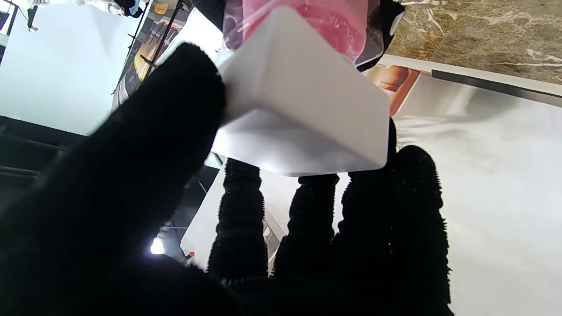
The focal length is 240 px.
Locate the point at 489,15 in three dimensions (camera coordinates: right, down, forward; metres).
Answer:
(0.280, -0.200, 0.320)

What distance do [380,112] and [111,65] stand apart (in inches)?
152.64

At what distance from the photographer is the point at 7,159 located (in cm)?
286.2

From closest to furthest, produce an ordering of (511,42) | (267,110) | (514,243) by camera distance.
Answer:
1. (267,110)
2. (511,42)
3. (514,243)

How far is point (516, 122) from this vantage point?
0.474 metres

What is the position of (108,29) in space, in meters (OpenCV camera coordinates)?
(-2.042, -1.531, 2.745)

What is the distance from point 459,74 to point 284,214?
0.601 metres

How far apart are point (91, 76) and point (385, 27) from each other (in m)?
3.998

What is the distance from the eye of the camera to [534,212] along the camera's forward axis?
0.429 meters

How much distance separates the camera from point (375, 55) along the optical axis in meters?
0.128

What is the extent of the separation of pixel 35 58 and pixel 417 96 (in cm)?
394.4

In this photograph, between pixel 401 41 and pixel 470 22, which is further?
pixel 401 41

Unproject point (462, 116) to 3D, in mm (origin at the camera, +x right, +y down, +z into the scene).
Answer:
(406, -103, 542)

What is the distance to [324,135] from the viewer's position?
8.4 cm

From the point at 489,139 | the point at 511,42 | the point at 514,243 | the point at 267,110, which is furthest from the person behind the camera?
the point at 489,139

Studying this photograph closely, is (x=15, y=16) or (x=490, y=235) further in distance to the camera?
(x=15, y=16)

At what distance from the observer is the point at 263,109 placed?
0.073m

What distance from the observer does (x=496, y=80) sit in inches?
18.21

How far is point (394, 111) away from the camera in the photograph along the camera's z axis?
658mm

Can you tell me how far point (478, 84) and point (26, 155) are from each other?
4498 mm

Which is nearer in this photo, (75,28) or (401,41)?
(401,41)

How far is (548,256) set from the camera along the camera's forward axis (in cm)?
40.0

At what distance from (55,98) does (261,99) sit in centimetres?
431.5
